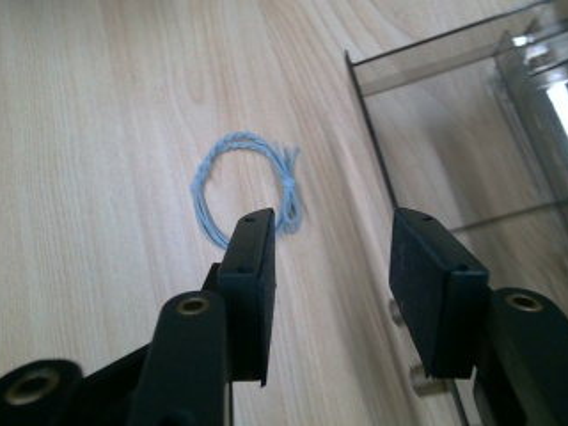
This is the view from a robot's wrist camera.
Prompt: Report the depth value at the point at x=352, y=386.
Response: About 6.7 inches

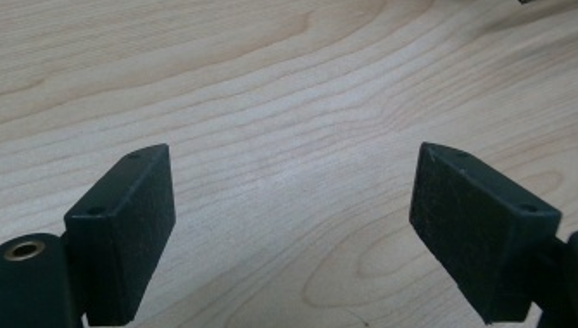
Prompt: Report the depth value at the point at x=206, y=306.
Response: About 4.6 inches

